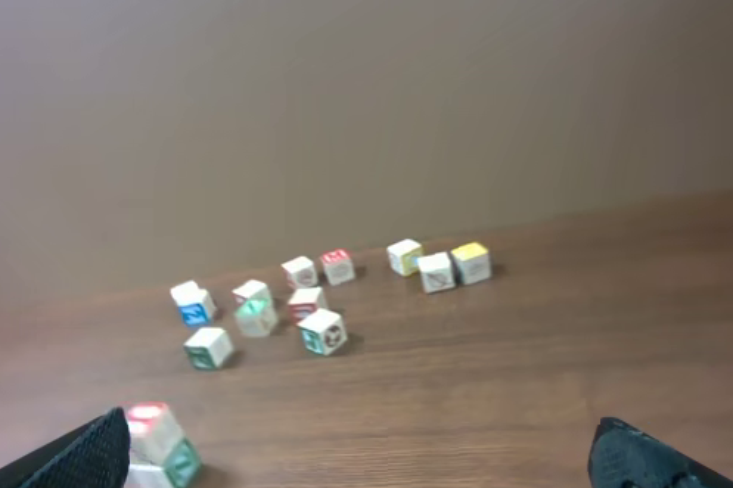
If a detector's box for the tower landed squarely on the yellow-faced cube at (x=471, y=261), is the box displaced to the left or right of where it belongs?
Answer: Right.
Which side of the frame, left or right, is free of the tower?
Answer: Right.
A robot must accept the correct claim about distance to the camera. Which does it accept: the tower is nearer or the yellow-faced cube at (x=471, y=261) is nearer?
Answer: The tower is nearer.
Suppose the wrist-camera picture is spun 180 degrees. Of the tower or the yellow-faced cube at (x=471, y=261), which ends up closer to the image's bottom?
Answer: The yellow-faced cube.
